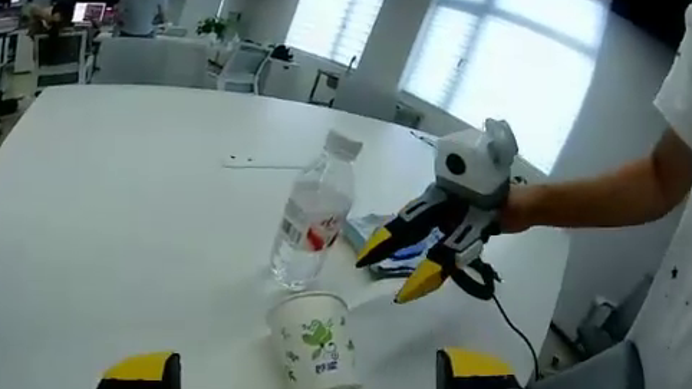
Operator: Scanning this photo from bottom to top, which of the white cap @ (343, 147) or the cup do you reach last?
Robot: the white cap
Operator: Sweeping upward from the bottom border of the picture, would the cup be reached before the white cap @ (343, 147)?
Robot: yes
